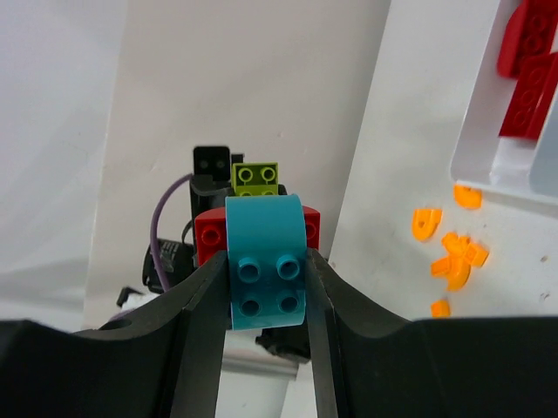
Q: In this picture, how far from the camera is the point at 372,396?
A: The camera is 5.1 cm from the point at 372,396.
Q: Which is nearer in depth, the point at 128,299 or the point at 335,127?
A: The point at 128,299.
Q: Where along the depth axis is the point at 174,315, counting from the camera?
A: The depth is 7.8 cm.
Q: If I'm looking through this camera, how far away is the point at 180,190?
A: The camera is 80.2 cm from the point at 180,190.
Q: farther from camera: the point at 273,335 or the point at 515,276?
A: The point at 273,335 is further away.
